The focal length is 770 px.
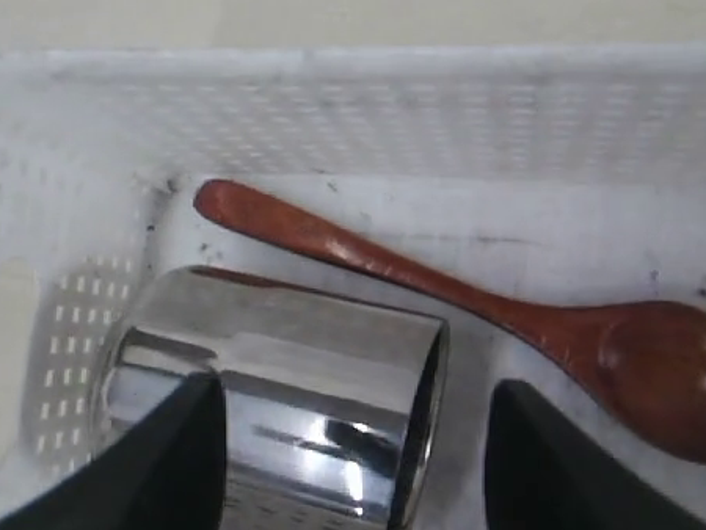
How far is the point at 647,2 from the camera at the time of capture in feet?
0.81

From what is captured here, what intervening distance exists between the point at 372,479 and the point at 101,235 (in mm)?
121

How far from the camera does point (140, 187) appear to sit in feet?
0.86

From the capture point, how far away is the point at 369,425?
0.620ft

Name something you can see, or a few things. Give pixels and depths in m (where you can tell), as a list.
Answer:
- steel cup (292, 435)
- dark red wooden spoon (526, 325): 0.224 m

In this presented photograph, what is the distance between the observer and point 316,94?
18.1 centimetres

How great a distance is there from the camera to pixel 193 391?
10.9 cm

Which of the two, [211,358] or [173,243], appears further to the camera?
[173,243]

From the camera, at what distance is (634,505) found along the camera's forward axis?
0.268 ft

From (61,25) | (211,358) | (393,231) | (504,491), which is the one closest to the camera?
(504,491)

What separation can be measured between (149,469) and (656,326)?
0.17 metres

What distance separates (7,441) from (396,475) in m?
0.15

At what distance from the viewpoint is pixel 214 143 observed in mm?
231

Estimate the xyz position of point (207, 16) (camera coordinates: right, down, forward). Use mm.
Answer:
(-52, -90, 275)

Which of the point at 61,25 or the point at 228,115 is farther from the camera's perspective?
the point at 61,25

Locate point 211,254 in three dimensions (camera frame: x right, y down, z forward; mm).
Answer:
(-48, -3, 262)

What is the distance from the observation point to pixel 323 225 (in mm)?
243
